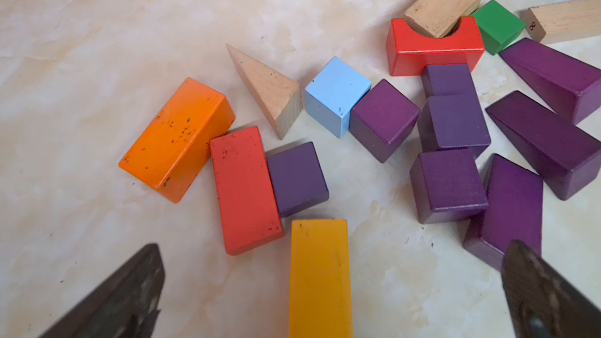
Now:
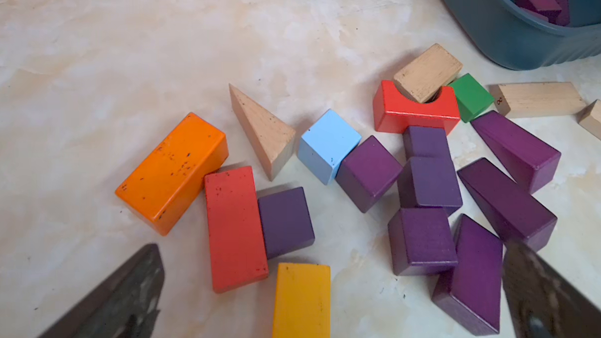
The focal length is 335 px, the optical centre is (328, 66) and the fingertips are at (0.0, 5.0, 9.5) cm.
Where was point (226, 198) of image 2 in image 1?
[233, 160]
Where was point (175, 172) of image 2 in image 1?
[176, 138]
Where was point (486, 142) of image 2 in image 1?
[518, 74]
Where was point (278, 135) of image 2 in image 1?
[280, 90]
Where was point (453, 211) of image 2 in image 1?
[481, 151]
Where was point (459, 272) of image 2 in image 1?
[491, 215]
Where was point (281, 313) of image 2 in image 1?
[298, 272]
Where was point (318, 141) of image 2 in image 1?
[322, 91]
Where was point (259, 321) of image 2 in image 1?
[278, 280]
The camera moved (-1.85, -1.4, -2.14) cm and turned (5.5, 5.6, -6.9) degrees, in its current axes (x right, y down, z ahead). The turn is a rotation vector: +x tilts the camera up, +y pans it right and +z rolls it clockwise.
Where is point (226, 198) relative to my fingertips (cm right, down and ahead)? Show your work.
Same point in image 1: (233, 160)
Lens distortion: small
Without the rotation = (233, 160) rotated by (-5.5, -5.6, 6.9) degrees = (179, 185)
Parallax in x = 179 − 226 = -47 px
Pixels from centre = 179 − 328 = -149 px
Depth = (focal length × move right − pixels from centre × move ahead) ÷ parallax = (335 × (-1.85) − (-149) × (-2.14)) ÷ (-47) = (-619.75 − 318.86) ÷ (-47) = -938.61 ÷ (-47) = 20.0 cm
Right of the camera ≈ -6.1 cm
Down from the camera ≈ 7.4 cm
From the fingertips = (right, down, depth) − fingertips = (-6.1, 7.4, 20.0) − (0.0, 5.0, 9.5) = (-6.1, 2.4, 10.5) cm
Is that point where the fingertips would close? no
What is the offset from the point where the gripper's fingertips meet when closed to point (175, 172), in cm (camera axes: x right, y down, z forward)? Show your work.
Same point in image 1: (176, 138)
Lens distortion: small
Without the rotation = (176, 138) rotated by (-5.5, -5.6, 6.9) degrees = (120, 155)
Parallax in x = 120 − 175 = -55 px
Pixels from centre = 120 − 328 = -208 px
Depth = (focal length × move right − pixels from centre × move ahead) ÷ parallax = (335 × (-1.85) − (-208) × (-2.14)) ÷ (-55) = (-619.75 − 445.12) ÷ (-55) = -1064.87 ÷ (-55) = 19.4 cm
Right of the camera ≈ -8.8 cm
Down from the camera ≈ 5.7 cm
From the fingertips = (right, down, depth) − fingertips = (-8.8, 5.7, 19.4) − (0.0, 5.0, 9.5) = (-8.8, 0.7, 9.9) cm
Is that point where the fingertips would close? no
